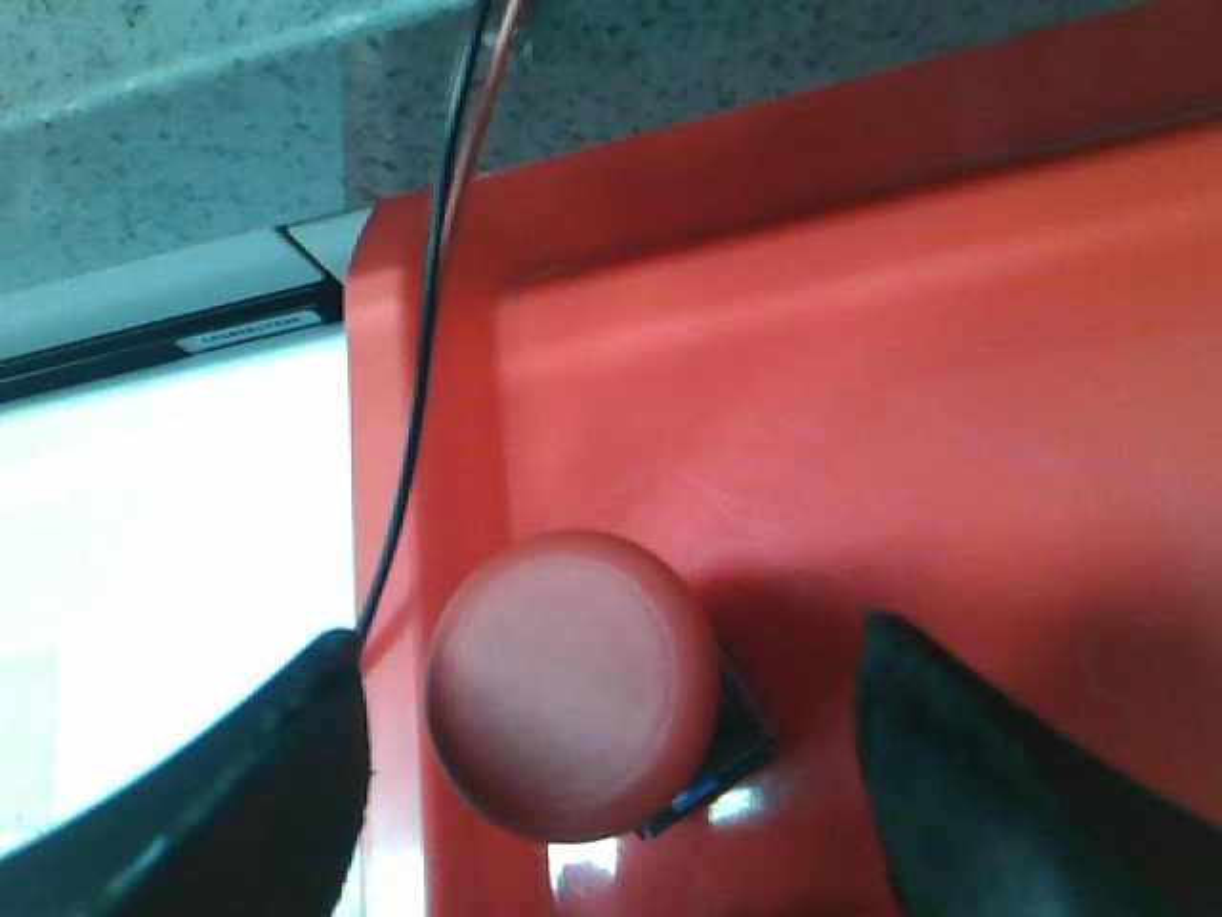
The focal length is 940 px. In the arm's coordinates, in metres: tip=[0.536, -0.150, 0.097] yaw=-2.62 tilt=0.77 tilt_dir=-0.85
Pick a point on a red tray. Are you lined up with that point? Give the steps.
Red tray: pixel (854, 383)
Where the gripper would land if lowered vertically: (629, 694)
Offset right in the picture ≈ 0.037 m
Offset up in the picture ≈ 0.071 m
Picture right, in the arm's axes = (cos(yaw), sin(yaw)) = (cos(-2.62), sin(-2.62)) = (-0.867, -0.498)
Picture up, in the arm's axes = (-sin(yaw), cos(yaw)) = (0.498, -0.867)
Move = offset right · picture right + offset up · picture up = 0.037 · (-0.867, -0.498) + 0.071 · (0.498, -0.867) = (0.003, -0.080) m
Goal = tip + move = (0.536, -0.150) + (0.003, -0.080) = (0.539, -0.230) m
Length of the move = √(0.003² + (-0.080)²) = 0.080 m
Lined up (within 0.02 m)? 0.080 ≥ 0.02, so no
